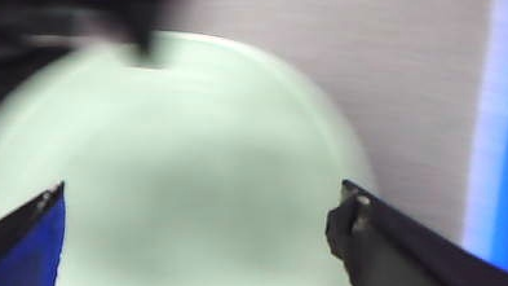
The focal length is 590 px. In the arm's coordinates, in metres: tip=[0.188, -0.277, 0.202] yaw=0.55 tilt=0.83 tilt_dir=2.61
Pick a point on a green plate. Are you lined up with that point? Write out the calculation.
Green plate: pixel (167, 212)
Going straight down, the gripper lands at: (383, 253)
Offset right in the image ≈ -0.109 m
Offset up in the image ≈ 0.023 m
Image right, in the arm's axes = (cos(yaw), sin(yaw)) = (cos(0.55), sin(0.55)) = (0.853, 0.523)
Image up, in the arm's axes = (-sin(yaw), cos(yaw)) = (-0.523, 0.853)
Move = offset right * image right + offset up * image up = -0.109 * (0.853, 0.523) + 0.023 * (-0.523, 0.853) = (-0.105, -0.037) m
New position = tip + move = (0.188, -0.277) + (-0.105, -0.037) = (0.083, -0.314) m
Distance to move = sqrt((-0.105)^2 + (-0.037)^2) = 0.111 m
Lined up (within 0.02 m)? 0.111 >= 0.02, so no
